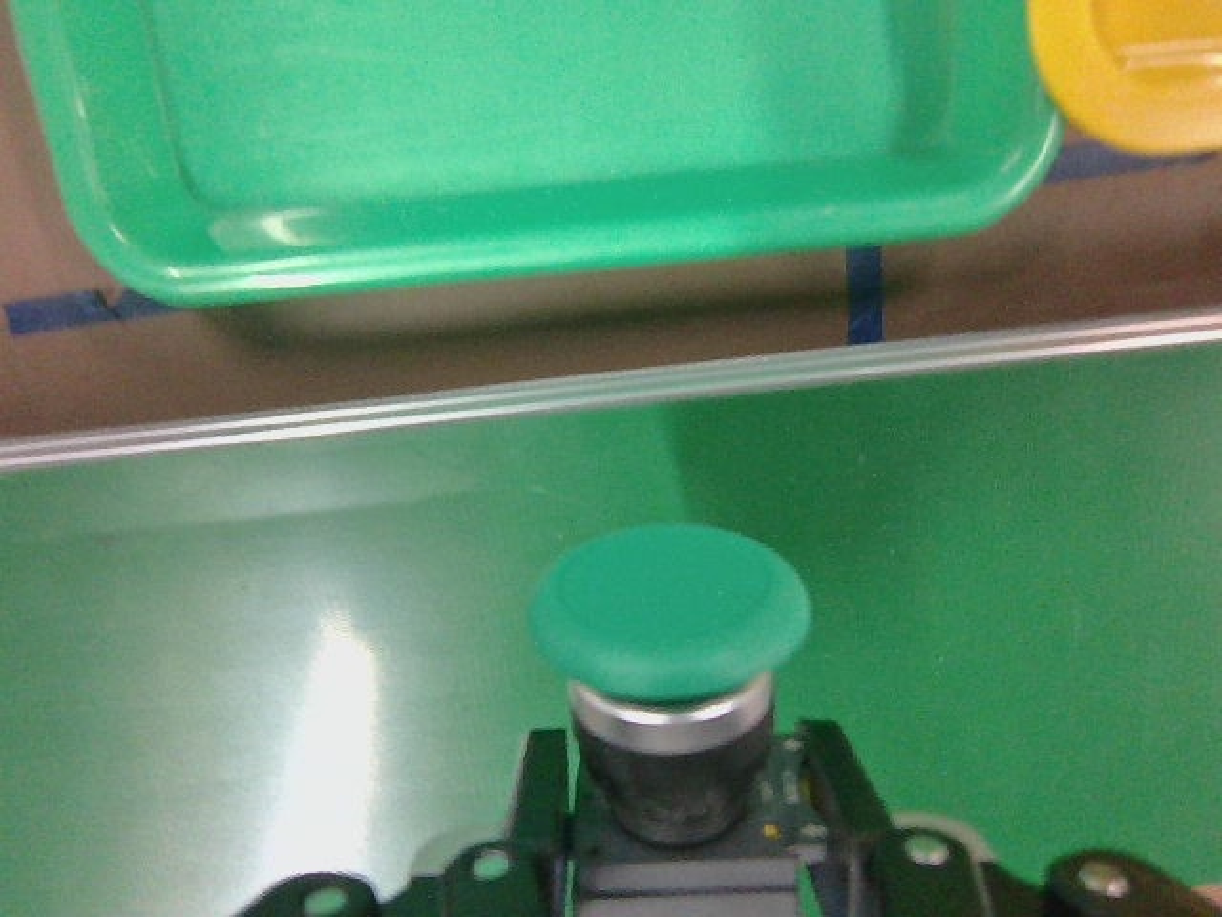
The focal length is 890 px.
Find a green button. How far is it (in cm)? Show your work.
Pixel: (655, 612)
Edges: (531, 614), (808, 614)
Span in the image = 808 − 531 = 277 px
True span ≈ 4.1 cm
Distance = focal length × true span ÷ span in the image = 890 × 4.1 ÷ 277 = 13.2 cm
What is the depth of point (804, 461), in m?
0.201
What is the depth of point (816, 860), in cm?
11.6
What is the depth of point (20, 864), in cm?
23.5
